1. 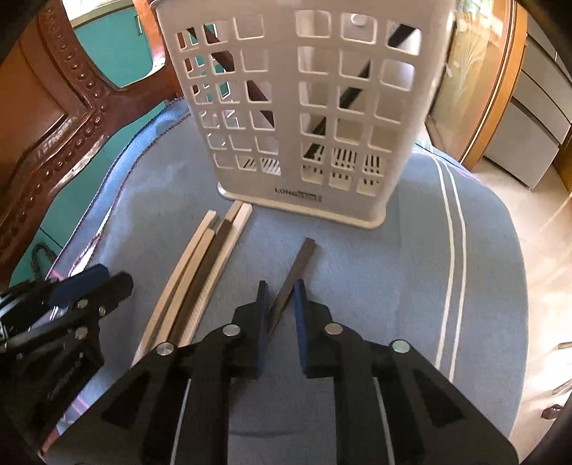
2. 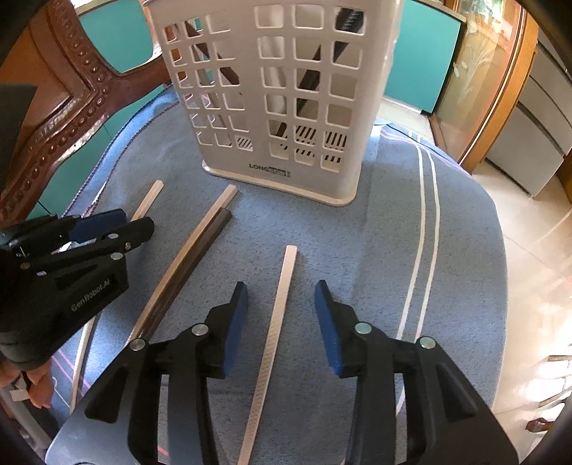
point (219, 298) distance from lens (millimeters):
125
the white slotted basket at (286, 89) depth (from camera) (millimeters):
96
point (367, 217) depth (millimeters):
148
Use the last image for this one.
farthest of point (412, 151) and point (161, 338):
point (412, 151)
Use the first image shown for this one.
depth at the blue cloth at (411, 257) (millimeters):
128
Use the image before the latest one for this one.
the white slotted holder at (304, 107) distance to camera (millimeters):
88
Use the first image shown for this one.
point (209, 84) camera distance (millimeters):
87
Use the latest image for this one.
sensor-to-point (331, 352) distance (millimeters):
75
